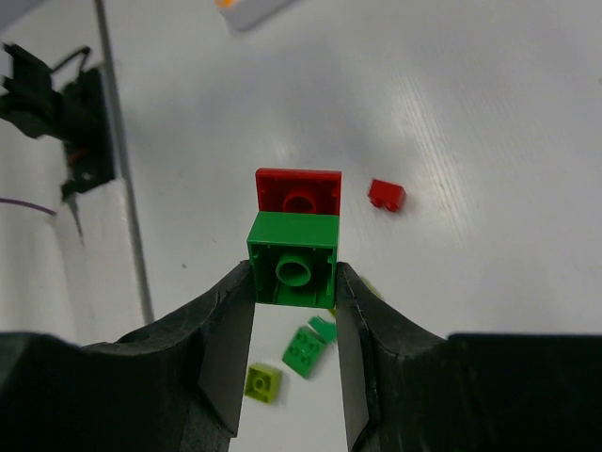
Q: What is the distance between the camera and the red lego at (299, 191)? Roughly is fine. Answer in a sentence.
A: The red lego at (299, 191) sits about 139mm away.
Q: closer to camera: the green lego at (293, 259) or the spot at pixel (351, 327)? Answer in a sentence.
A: The spot at pixel (351, 327) is closer.
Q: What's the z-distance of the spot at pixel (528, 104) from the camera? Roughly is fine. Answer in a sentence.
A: I'd say 359mm.
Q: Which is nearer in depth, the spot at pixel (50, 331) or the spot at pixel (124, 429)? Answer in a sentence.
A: Pretty sure it's the spot at pixel (124, 429).
